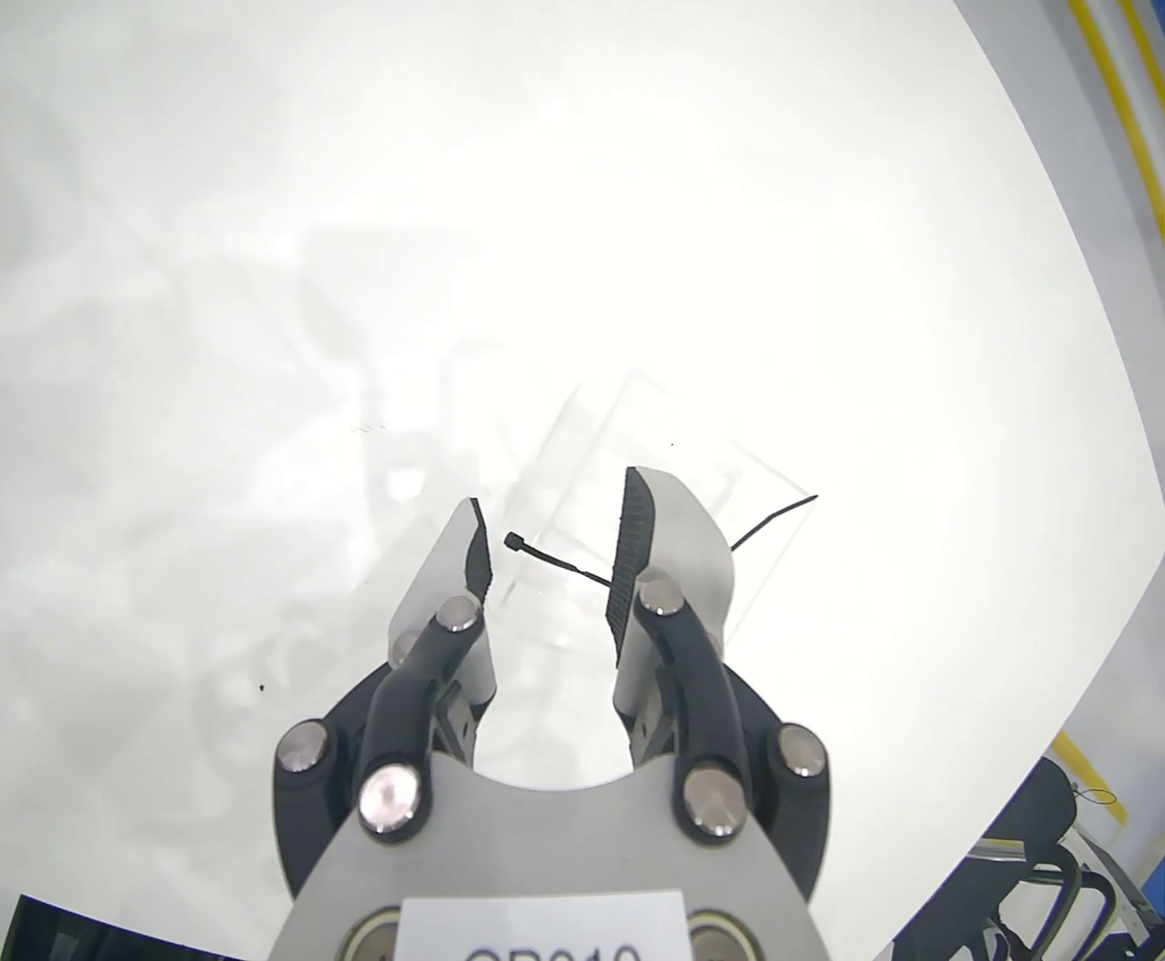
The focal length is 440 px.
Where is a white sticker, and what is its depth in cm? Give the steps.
Pixel: (644, 925)
Edge pixels: (400, 925), (686, 925)
Span in pixels = 686 − 400 = 286 px
True span ≈ 3.2 cm
Distance from the camera = focal length × true span ÷ span in pixels = 440 × 3.2 ÷ 286 = 4.9 cm
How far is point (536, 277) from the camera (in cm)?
17.1
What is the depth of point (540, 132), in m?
0.160
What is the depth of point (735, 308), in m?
0.196
